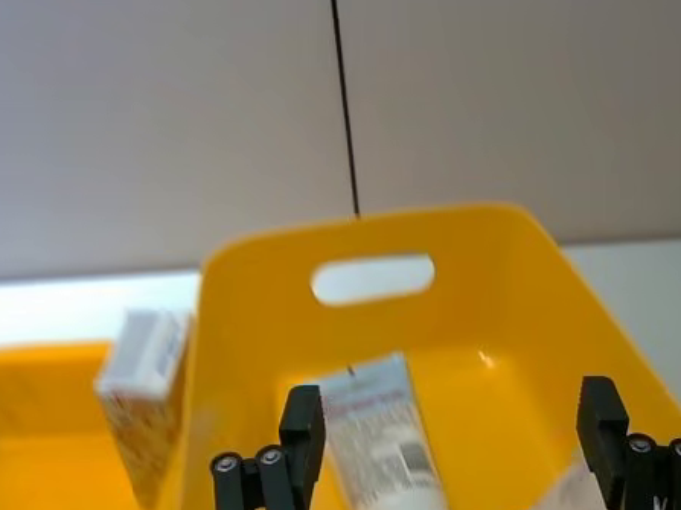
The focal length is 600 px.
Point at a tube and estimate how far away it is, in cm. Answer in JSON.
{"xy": [389, 449], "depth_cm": 33.2}
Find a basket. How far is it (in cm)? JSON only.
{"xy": [244, 261], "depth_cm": 33.5}
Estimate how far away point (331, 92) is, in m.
0.43
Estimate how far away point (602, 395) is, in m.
0.17
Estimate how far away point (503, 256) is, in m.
0.38
